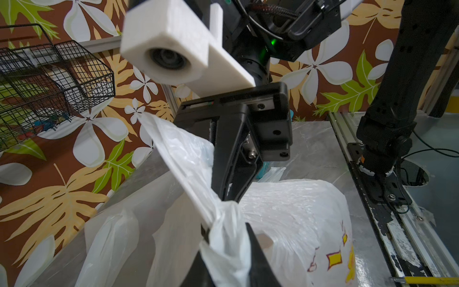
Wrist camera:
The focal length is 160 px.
how far up or down should you move the gripper, in its own frame, to line up on the plastic bag at (115,241)? No need to be exact. Write numbers in words.
Fourteen centimetres down
From the jaws, how far left or right is the plastic bag at (115,241)? No need to be exact. Write numbers in words.
Seventeen centimetres left
Measured only along the gripper's pointing direction, how far away from the fingertips is the plastic bag at (115,241)? No need to be exact. Write numbers in words.
Nine centimetres
